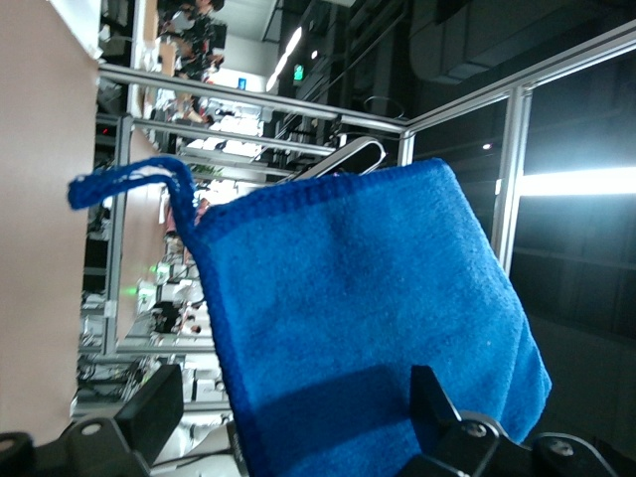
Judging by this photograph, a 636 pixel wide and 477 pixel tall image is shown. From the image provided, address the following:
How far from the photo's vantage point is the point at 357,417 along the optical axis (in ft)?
0.480

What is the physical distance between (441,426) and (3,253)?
3.081 ft

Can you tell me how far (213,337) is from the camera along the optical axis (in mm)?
138

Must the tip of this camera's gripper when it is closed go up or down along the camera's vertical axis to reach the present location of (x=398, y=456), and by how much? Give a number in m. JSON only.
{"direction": "down", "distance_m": 0.020}

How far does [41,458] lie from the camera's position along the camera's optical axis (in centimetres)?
10.3

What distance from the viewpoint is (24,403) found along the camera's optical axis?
36.16 inches

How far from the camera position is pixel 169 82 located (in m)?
1.353

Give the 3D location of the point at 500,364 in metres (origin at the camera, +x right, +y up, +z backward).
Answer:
(0.080, -0.054, -0.171)

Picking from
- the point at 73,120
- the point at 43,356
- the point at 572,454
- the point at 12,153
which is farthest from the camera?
the point at 73,120

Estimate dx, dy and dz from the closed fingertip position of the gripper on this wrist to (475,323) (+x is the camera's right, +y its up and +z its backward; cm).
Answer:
(7.9, 2.6, -0.7)

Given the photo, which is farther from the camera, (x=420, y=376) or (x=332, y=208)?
(x=332, y=208)

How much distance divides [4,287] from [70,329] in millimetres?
485

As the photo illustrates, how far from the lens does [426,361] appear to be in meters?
0.160

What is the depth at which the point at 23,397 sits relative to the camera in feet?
2.985

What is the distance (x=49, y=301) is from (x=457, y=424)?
119.7 cm

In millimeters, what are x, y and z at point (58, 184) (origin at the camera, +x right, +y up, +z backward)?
(-707, 157, -1026)

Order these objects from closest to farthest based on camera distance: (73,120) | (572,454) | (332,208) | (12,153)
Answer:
(572,454) < (332,208) < (12,153) < (73,120)

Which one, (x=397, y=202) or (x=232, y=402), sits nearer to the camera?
(x=232, y=402)

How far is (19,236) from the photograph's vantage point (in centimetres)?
82.9

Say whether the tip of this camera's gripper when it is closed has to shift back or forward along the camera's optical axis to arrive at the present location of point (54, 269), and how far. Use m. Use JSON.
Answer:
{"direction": "forward", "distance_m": 0.873}

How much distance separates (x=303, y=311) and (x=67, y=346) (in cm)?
134.6

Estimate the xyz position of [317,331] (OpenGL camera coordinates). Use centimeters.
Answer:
(-0.1, -3.4, -14.8)

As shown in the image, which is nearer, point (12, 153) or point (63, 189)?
point (12, 153)

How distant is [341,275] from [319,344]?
28mm

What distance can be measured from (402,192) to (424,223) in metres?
0.017

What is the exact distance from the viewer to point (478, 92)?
44.88 inches

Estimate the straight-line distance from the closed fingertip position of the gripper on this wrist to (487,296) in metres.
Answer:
0.096
